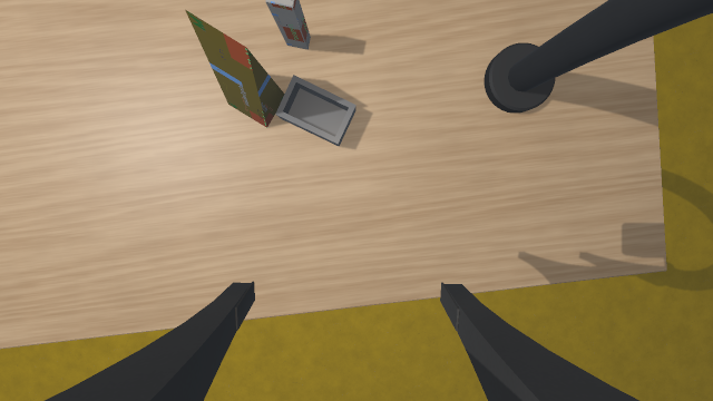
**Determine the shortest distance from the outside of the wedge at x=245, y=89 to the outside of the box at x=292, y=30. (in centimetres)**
~5.9 centimetres

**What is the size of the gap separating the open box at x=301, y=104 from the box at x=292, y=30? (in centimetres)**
~4.6 centimetres

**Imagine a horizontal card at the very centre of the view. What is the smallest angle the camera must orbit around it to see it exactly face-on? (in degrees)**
~4 deg

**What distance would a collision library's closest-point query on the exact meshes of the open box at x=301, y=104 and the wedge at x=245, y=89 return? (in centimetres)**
~0.8 centimetres

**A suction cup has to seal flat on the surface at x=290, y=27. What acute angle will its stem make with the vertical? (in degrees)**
~90 deg

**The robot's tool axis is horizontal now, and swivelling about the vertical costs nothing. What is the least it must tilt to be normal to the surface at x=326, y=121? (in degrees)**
~90 deg

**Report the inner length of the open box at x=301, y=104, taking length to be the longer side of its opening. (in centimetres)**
~7.5 centimetres

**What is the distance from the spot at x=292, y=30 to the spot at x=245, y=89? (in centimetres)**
~9.6 centimetres

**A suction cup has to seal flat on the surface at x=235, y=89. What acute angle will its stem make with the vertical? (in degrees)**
~73 deg

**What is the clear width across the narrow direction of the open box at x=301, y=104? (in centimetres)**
~4.1 centimetres

